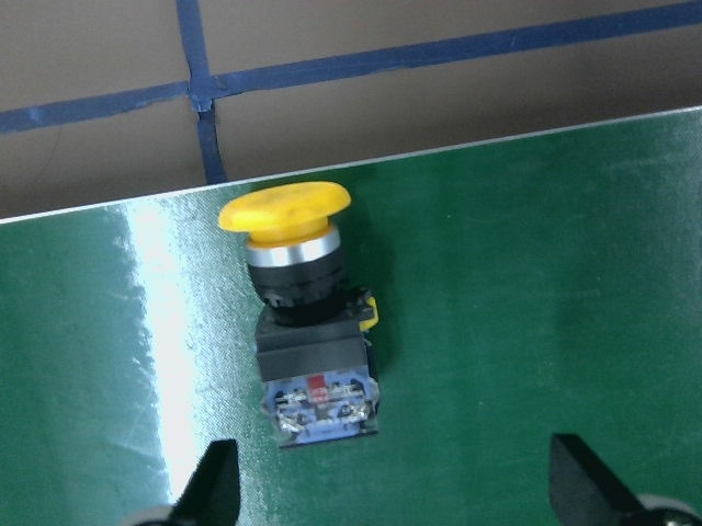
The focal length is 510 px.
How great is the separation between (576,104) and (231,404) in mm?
198

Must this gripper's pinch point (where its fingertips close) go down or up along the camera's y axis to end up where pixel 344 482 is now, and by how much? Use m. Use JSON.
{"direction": "down", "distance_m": 0.022}

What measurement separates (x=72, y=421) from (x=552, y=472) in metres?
0.165

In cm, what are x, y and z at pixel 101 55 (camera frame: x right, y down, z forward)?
(-11.6, -9.3, 22.9)

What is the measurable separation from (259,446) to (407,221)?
9.8 centimetres

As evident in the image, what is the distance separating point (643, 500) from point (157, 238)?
20.0 cm

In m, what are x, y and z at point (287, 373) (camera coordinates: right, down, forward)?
(-0.021, 0.034, 0.151)

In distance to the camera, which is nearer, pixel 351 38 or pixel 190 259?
pixel 190 259

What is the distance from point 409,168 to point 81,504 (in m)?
0.174

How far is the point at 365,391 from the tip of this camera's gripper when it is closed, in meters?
0.022

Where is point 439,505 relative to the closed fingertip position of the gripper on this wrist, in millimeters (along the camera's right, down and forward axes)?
(19, 31, 27)

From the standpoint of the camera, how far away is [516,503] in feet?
0.612

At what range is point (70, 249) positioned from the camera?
0.573ft

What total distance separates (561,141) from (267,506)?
167 mm

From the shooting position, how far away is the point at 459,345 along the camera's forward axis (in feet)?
0.590

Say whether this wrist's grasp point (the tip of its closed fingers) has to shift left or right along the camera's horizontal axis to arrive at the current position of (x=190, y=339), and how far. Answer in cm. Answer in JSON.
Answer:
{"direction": "left", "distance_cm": 7.0}

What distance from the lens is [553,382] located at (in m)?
0.181

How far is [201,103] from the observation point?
232 mm

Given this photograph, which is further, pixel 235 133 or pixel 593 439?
pixel 235 133

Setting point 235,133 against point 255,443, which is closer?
point 255,443

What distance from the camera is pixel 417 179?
17.0 centimetres

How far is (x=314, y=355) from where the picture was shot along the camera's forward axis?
0.494 ft

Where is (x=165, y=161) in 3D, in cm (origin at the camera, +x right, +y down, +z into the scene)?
(-9.0, -4.6, 23.7)

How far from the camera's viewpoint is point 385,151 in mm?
236

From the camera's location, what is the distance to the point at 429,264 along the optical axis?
0.575ft
